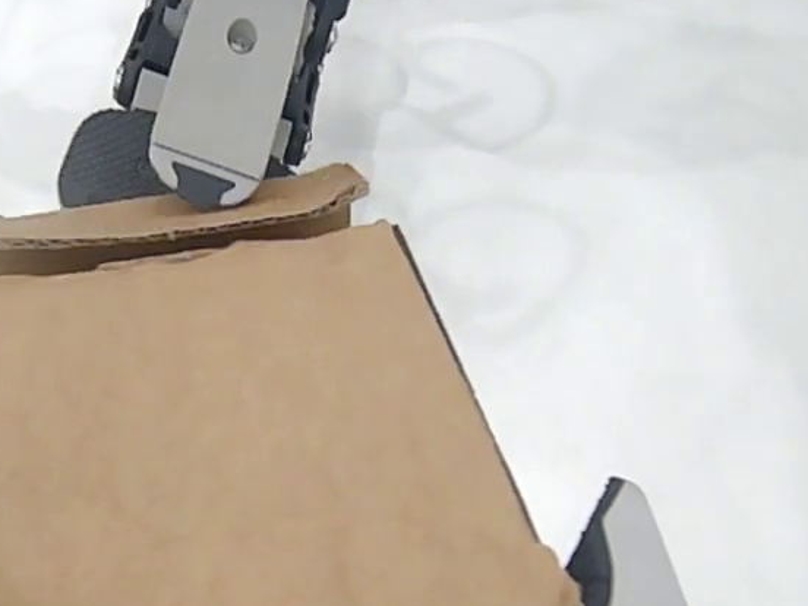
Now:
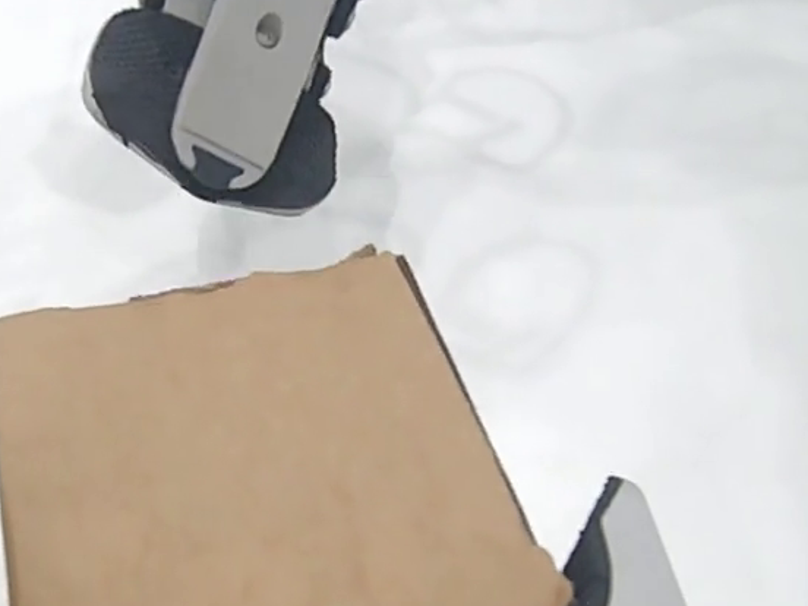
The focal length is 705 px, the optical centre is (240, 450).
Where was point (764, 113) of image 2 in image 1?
[758, 87]
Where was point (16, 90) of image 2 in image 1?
out of view
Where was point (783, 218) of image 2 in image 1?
[778, 195]
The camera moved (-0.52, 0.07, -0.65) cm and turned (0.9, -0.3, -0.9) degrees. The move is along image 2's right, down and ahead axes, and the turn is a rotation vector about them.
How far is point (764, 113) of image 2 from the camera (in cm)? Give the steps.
Same point in image 1: (758, 87)
Lens distortion: too large to triangulate
Estimated depth ≈ 30.1 cm
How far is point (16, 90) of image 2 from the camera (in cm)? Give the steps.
Same point in image 1: out of view, so can't triangulate
Estimated depth ≈ 30.0 cm
